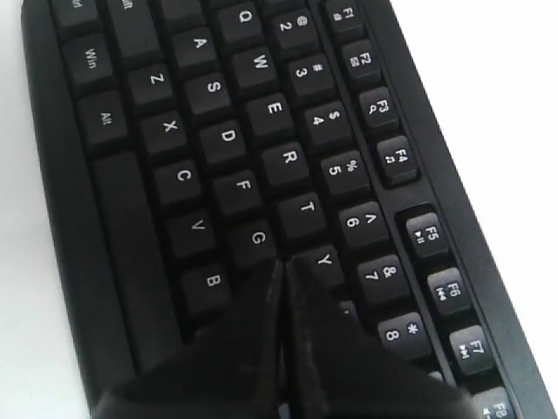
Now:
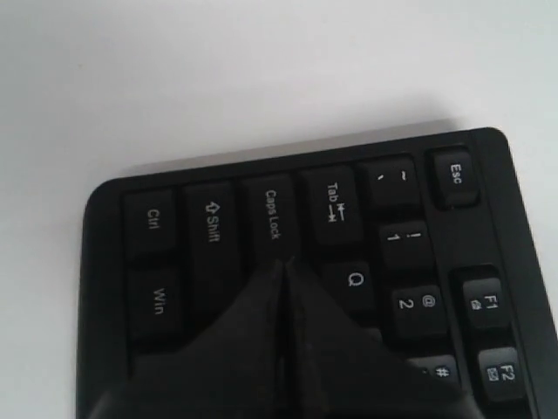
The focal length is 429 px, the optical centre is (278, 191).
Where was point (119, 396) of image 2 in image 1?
on the gripper
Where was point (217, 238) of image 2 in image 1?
[130, 3]
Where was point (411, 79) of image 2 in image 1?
out of view
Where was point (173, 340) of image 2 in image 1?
[107, 83]
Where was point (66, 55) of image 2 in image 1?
out of view
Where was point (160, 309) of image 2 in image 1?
[93, 63]
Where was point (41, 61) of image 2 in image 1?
out of view
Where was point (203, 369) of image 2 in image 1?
on the gripper
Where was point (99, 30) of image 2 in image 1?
out of view
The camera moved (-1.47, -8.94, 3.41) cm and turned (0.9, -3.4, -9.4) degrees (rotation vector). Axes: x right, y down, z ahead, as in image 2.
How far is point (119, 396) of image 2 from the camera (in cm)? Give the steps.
Match in image 1: it moves with the camera, so can't triangulate
Depth ≈ 5.2 cm
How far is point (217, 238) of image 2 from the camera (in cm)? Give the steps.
Match in image 1: (130, 3)
Lens distortion: small
Without the rotation = (130, 3) rotated by (-0.9, 3.4, 9.4) degrees = (190, -5)
Shift in y = -5 − 238 = -243 px
Pixels from centre = -5 − 191 = -196 px
Depth = (focal length × move down − pixels from centre × move ahead) ÷ shift = (429 × (-8.94) − (-196) × 3.41) ÷ (-243) = (-3835.26 − (-668.36)) ÷ (-243) = -3166.9 ÷ (-243) = 13.0 cm
